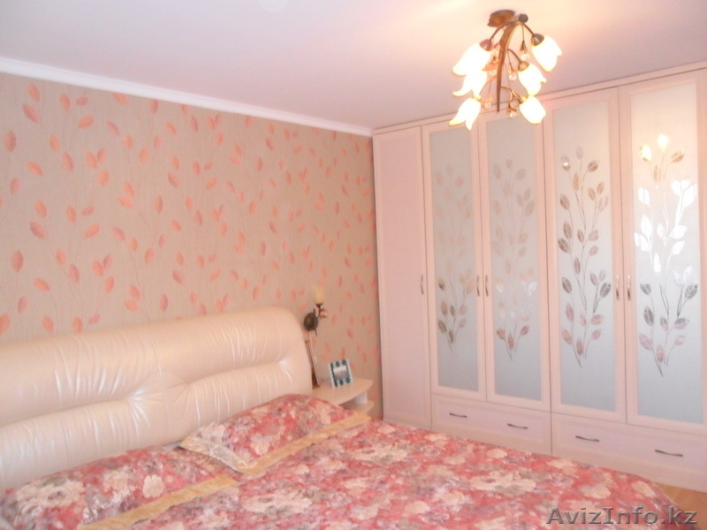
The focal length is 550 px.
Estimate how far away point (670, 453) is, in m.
3.362
